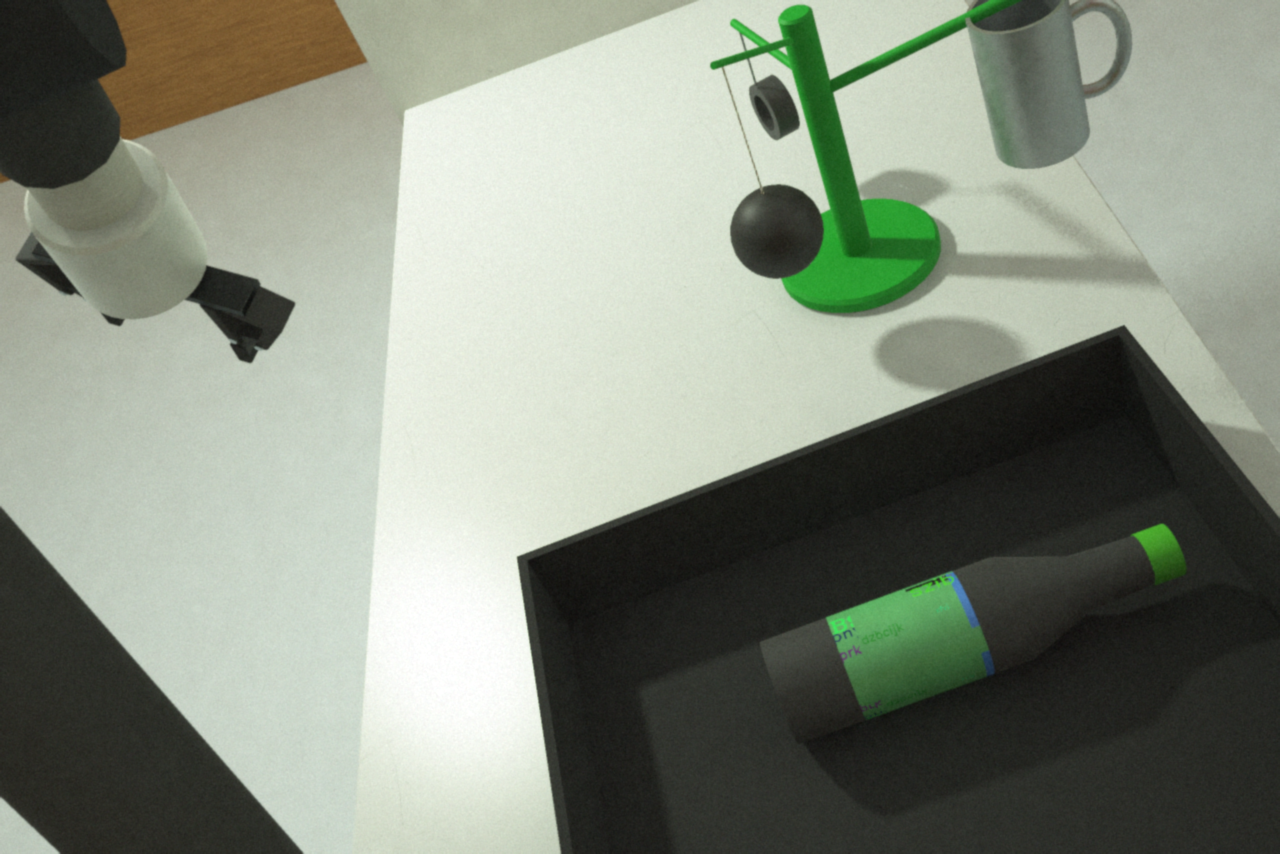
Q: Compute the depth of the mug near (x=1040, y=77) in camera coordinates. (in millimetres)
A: 815 mm
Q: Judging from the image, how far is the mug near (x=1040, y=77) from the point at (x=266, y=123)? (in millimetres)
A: 3165 mm
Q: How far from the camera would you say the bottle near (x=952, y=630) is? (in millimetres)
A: 662 mm
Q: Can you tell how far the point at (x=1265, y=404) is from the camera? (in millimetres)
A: 1784 mm
